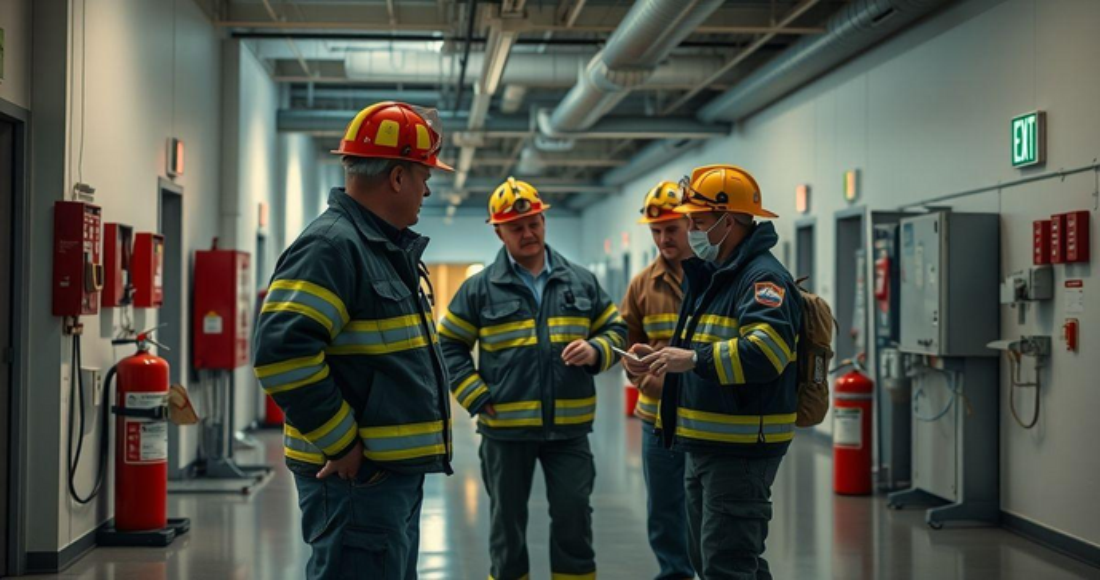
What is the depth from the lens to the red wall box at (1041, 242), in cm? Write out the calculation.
Edges: (1041, 219), (1041, 265)
Physical size across the line of sight ≈ 25.9 cm
Apparent size = 265 - 219 = 46 px
Focal length ≈ 1140 px
Distance from the camera = focal length · physical size / apparent size = 1140 · 25.9 / 46 = 641.9 cm
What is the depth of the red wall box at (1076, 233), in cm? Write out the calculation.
Edges: (1077, 210), (1077, 263)
Physical size across the line of sight ≈ 28.1 cm
Apparent size = 263 - 210 = 53 px
Distance from the camera = focal length · physical size / apparent size = 1140 · 28.1 / 53 = 604.4 cm
